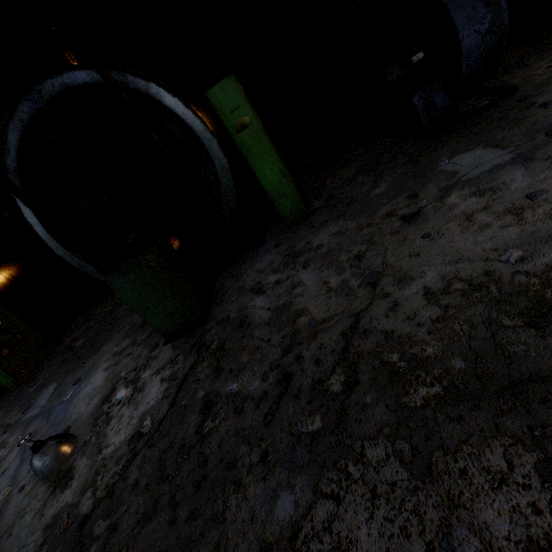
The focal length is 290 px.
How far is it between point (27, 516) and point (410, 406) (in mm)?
4245

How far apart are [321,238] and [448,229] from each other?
1.76 meters

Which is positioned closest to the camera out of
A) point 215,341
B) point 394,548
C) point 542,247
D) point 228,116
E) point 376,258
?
point 394,548

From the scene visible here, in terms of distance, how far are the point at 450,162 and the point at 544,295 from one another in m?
2.72

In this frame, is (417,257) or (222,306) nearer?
(417,257)

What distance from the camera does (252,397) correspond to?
8.94 ft

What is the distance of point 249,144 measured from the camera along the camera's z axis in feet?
15.0

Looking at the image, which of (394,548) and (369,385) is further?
(369,385)

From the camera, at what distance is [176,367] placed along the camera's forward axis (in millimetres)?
3837

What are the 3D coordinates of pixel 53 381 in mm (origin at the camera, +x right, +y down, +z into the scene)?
(-4571, 2180, 6003)

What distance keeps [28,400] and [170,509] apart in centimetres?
564

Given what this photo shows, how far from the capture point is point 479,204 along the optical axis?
303cm

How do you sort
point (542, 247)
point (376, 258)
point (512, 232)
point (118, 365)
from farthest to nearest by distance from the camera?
1. point (118, 365)
2. point (376, 258)
3. point (512, 232)
4. point (542, 247)

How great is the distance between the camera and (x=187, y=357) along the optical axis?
3.88m

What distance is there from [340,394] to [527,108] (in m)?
4.74

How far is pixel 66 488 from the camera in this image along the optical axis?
3201 mm

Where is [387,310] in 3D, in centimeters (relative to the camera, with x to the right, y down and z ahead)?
(102, 32, 263)

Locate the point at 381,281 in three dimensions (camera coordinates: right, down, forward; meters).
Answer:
(1.08, 0.06, 2.96)

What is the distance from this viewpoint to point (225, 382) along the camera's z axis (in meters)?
3.09

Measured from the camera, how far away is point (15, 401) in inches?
250

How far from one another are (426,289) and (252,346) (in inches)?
75.3

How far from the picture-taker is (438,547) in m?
1.36

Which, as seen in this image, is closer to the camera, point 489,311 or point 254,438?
point 489,311
